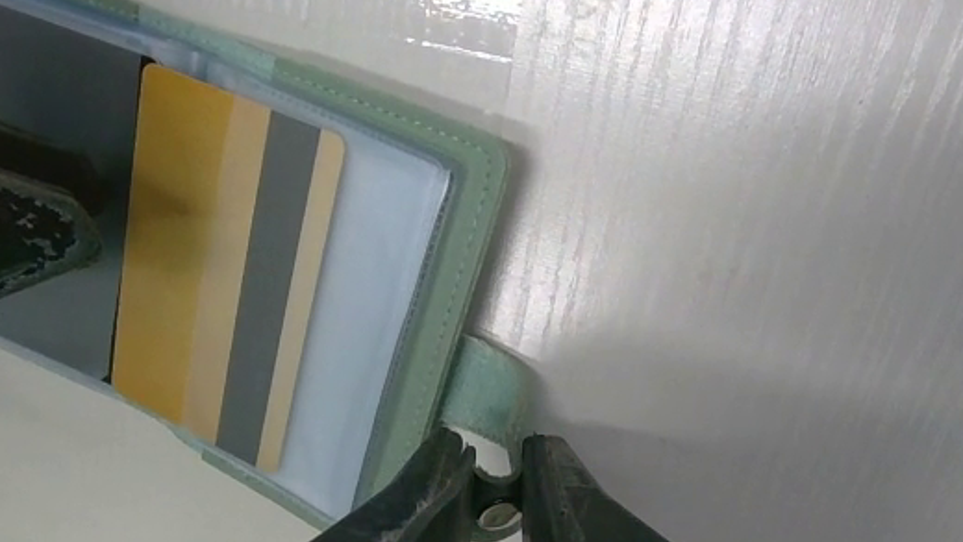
Question: The card holder at [47, 54] closer than 0.08 meters to the fingertips? Answer yes or no.
Answer: no

Question: What's the along-axis gap between the gripper tips and the gold striped card at [232, 178]?
Answer: 0.055 meters

Question: gripper has to go left to reach the gold striped card at [232, 178]? Answer yes or no.
Answer: yes

